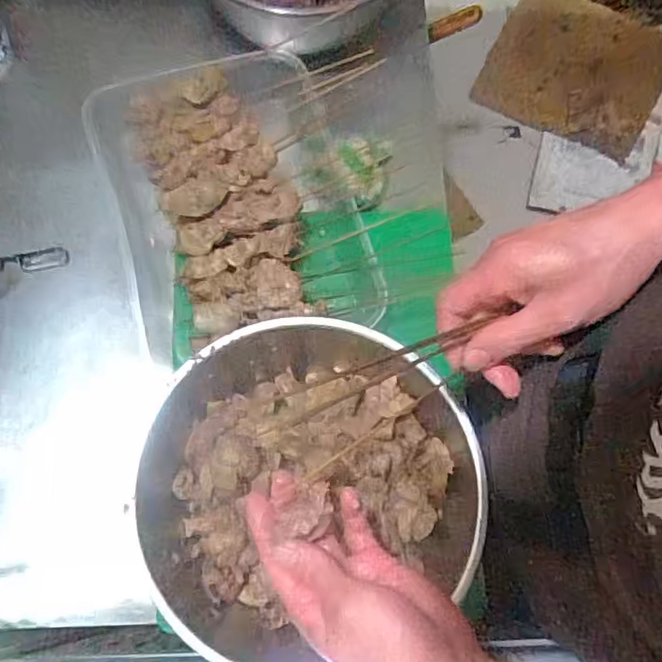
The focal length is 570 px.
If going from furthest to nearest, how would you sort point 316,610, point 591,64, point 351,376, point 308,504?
point 591,64 > point 351,376 > point 308,504 > point 316,610

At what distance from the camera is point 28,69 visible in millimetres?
748

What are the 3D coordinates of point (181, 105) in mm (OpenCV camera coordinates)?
(-173, -256, 661)

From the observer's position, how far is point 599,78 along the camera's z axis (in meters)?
1.850

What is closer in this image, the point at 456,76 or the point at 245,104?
the point at 245,104

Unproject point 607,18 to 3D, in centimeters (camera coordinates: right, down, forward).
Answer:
(85.4, -96.4, 186.8)

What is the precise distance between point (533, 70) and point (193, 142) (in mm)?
1534

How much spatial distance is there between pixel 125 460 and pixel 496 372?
1.449 feet

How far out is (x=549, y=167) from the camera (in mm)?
1717

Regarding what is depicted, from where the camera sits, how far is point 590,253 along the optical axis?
336mm

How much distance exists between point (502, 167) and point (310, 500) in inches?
59.87

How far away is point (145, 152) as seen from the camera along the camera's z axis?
26.33 inches

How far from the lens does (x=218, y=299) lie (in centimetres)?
59.6

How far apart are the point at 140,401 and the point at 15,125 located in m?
0.419

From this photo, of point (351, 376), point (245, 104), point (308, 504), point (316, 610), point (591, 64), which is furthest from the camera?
point (591, 64)

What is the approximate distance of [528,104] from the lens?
181.9 centimetres

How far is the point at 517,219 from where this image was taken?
1.674 metres

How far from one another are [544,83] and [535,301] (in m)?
1.742

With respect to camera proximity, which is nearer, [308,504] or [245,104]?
[308,504]

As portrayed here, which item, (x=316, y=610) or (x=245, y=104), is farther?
(x=245, y=104)

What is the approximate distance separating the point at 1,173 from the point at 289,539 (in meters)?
0.640

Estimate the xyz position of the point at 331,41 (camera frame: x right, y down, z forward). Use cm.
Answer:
(-0.2, -35.7, 72.8)

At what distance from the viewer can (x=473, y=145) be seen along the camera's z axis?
1.698m
